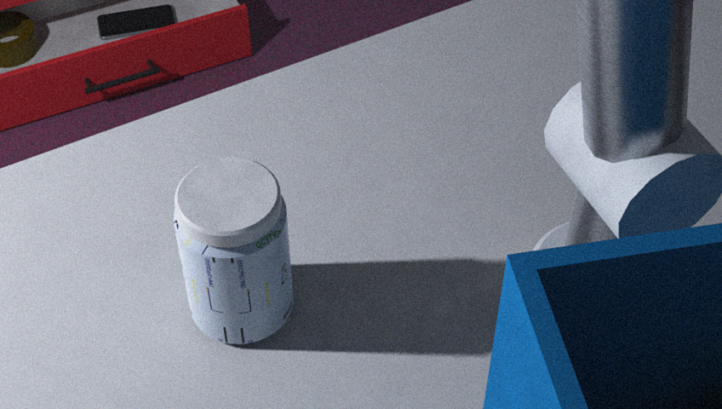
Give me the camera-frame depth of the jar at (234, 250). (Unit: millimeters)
685 mm
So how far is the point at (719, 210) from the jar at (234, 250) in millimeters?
385 mm
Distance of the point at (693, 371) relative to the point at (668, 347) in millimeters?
36 mm
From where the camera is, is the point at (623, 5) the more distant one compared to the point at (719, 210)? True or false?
false
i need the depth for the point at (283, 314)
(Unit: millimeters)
758 mm
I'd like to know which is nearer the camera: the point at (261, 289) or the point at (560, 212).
the point at (261, 289)
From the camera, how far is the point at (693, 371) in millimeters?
624 mm
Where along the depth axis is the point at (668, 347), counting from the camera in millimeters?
600 mm
